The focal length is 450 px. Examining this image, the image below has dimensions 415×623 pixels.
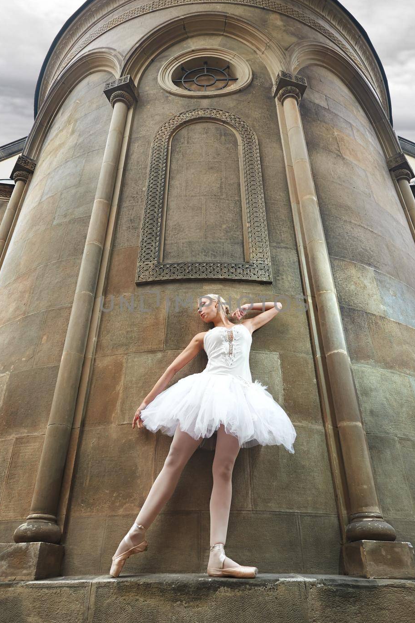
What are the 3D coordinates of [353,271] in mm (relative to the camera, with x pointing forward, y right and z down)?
(6715, 2169, -595)

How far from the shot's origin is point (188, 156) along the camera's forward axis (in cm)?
751

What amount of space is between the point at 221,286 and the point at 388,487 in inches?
121

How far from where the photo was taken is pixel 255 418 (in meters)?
4.26

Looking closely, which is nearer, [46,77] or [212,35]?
[212,35]

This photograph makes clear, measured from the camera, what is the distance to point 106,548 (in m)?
4.52

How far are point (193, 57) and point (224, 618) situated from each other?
9761mm

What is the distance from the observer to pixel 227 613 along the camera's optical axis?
3348 millimetres

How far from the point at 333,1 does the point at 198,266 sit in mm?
9390

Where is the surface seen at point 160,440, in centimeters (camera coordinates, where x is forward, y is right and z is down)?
(498, -52, 143)

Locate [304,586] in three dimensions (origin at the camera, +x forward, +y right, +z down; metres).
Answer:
(3.44, 0.73, 2.07)

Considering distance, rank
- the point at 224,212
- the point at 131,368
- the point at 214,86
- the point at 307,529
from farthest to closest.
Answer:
the point at 214,86 > the point at 224,212 > the point at 131,368 > the point at 307,529

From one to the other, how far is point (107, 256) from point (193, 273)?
1.33 meters

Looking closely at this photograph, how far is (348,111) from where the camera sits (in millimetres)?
9785

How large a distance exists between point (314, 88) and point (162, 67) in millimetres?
3223

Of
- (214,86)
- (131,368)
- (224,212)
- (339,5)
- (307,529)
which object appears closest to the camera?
(307,529)

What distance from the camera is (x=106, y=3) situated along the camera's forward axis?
11.2 meters

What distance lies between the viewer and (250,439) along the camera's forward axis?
4.66 m

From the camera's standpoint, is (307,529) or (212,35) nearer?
(307,529)

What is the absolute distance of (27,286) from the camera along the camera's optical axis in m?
6.96

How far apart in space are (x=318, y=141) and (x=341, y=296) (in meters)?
3.61

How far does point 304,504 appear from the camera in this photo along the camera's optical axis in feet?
15.4

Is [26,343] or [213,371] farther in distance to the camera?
[26,343]
